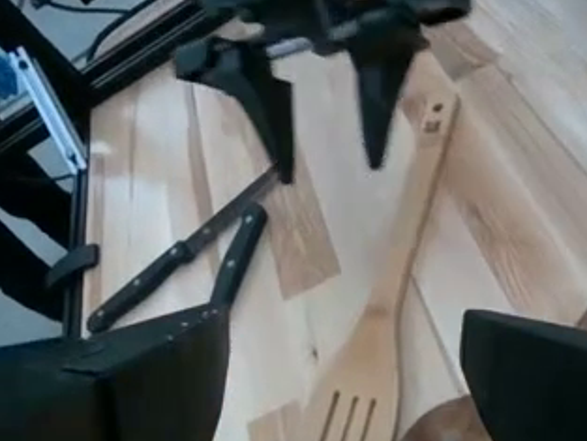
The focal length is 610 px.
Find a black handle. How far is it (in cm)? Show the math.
Location: (143, 284)
Edges: (89, 329), (186, 249)
Span in pixels = √((186 - 89)² + (329 - 249)²) = 126 px
Physical span ≈ 10.2 cm
Distance from the camera = focal length · physical span / span in pixels = 610 · 10.2 / 126 = 49.4 cm
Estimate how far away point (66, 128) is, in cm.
67.6
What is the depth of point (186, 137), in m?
0.606
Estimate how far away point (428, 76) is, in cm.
48.6
